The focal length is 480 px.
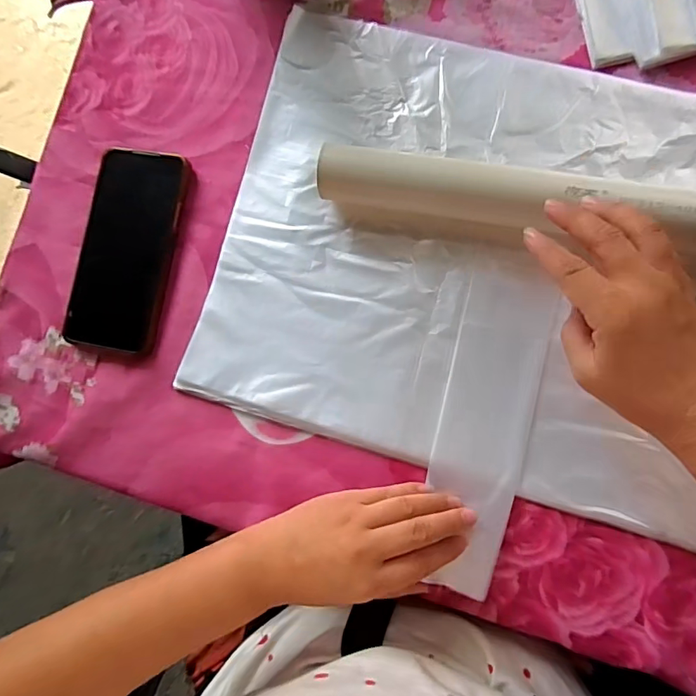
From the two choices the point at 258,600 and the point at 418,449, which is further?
the point at 418,449

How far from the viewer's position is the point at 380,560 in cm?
28.9

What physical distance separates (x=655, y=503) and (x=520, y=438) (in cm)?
9.8

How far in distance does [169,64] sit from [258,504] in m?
0.367

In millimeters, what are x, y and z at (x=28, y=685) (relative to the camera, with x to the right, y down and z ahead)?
(-164, 175, 266)

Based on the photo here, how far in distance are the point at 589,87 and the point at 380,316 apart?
0.738 feet

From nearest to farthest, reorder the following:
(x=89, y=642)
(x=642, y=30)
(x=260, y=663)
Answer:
(x=89, y=642) < (x=642, y=30) < (x=260, y=663)

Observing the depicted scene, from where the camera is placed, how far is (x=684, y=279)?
0.234 m

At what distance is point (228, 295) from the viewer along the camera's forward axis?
1.236 feet

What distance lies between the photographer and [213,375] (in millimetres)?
375

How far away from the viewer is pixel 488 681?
1.045 ft

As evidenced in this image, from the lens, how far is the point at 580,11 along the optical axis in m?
0.335

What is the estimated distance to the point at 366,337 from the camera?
35.2 cm

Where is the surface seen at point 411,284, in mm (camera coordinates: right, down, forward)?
(49, -47, 348)

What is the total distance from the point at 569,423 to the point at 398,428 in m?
0.120

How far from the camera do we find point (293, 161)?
0.375 metres

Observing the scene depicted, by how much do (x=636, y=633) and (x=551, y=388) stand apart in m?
0.172

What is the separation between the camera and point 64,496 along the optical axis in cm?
103.8

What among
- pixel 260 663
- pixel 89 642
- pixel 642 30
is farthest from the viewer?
pixel 260 663

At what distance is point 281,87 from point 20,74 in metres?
1.174

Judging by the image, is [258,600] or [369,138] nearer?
[258,600]

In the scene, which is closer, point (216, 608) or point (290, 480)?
point (216, 608)

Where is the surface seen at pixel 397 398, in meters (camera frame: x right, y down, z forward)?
(0.038, 0.037, 0.346)
